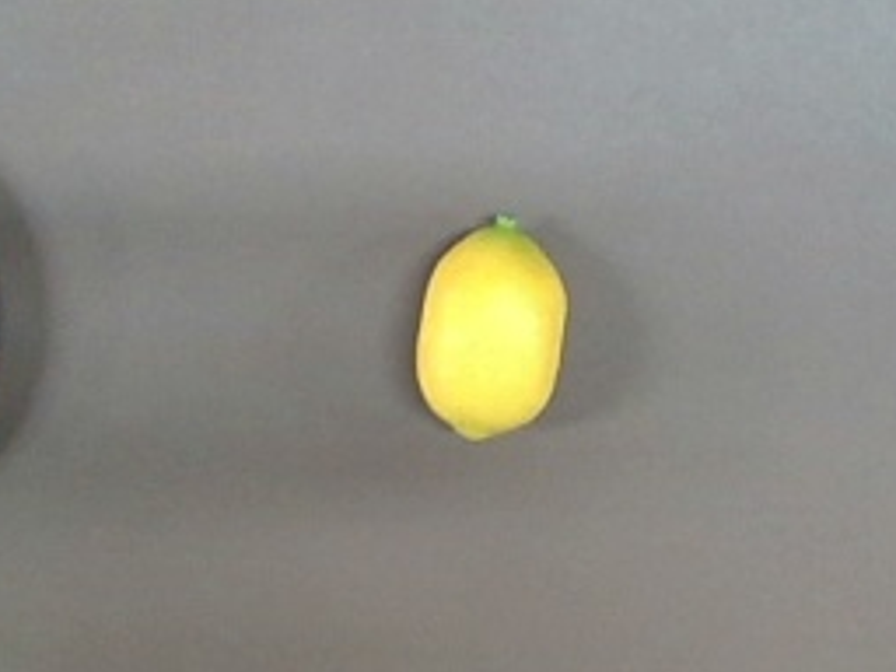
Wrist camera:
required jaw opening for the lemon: 2.4 in
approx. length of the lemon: 3.7 in
